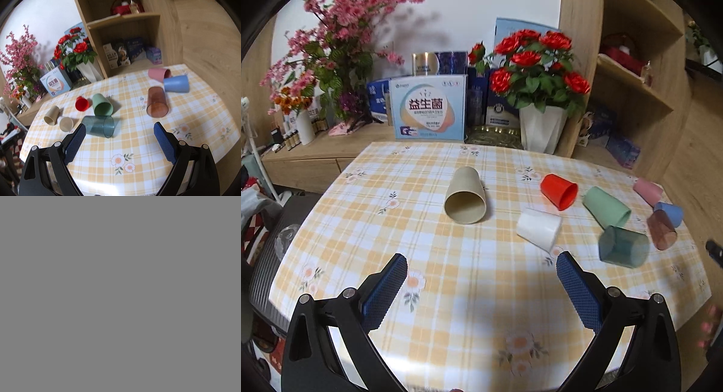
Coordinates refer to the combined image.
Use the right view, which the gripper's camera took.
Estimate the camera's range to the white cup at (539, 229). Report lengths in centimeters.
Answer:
about 27.2 centimeters
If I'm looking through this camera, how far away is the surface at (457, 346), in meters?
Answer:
about 0.179 meters
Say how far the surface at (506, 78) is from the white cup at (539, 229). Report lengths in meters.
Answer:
about 0.384 meters
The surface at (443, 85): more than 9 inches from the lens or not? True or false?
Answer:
true
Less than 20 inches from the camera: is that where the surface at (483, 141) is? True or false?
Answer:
false
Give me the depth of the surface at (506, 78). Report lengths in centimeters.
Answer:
about 40.5 centimeters
